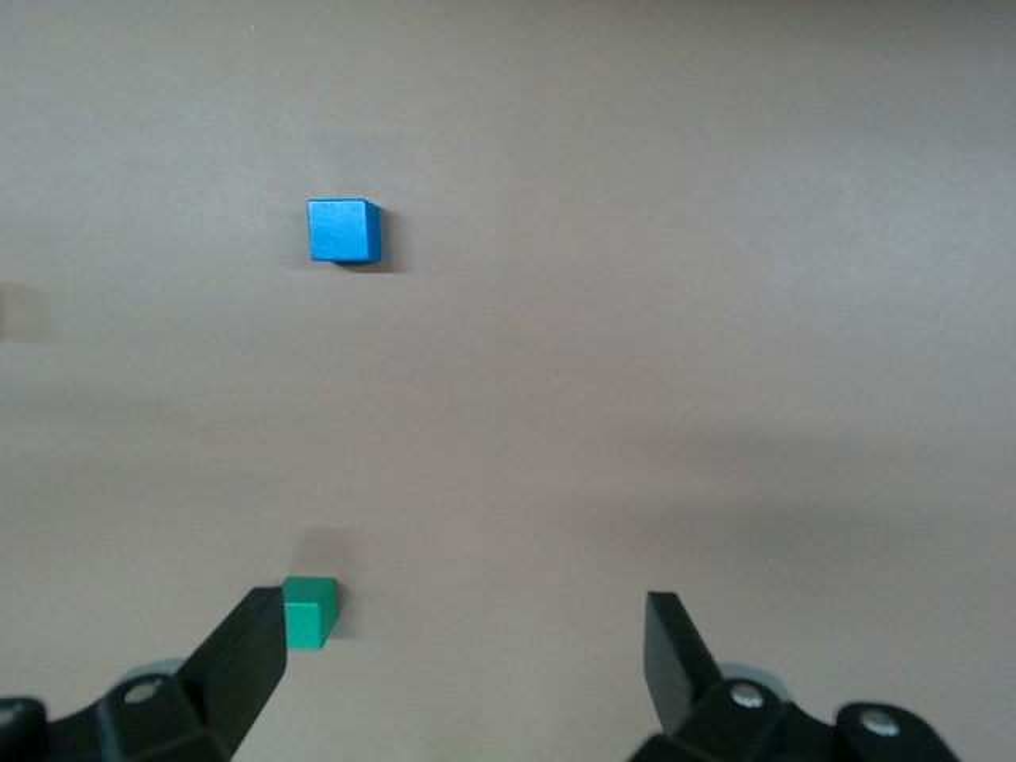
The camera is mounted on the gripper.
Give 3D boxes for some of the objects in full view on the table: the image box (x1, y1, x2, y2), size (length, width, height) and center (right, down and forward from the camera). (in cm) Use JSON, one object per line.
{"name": "blue cube", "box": [308, 198, 383, 265], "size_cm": [5.2, 5.1, 4.9], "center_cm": [-13.6, -12.7, 53.0]}

